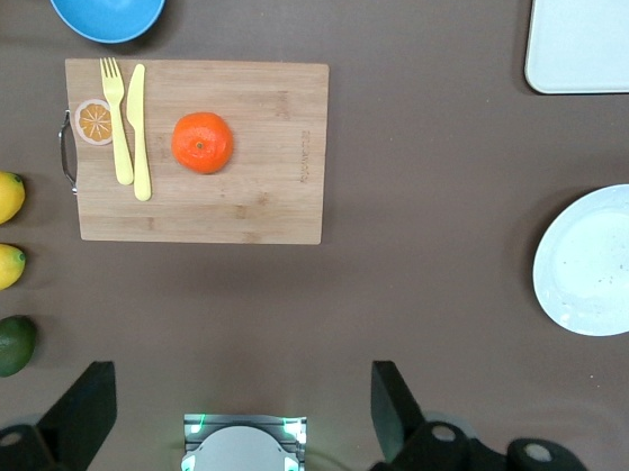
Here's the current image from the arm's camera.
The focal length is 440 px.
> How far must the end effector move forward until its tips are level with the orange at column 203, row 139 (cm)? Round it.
Approx. 35cm.
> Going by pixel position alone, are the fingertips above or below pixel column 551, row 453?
Above.
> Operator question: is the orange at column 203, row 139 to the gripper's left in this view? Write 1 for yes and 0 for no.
1
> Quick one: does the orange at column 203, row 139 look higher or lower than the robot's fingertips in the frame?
Higher.
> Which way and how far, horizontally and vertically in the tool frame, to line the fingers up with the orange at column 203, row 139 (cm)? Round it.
Left: 7cm / up: 11cm.
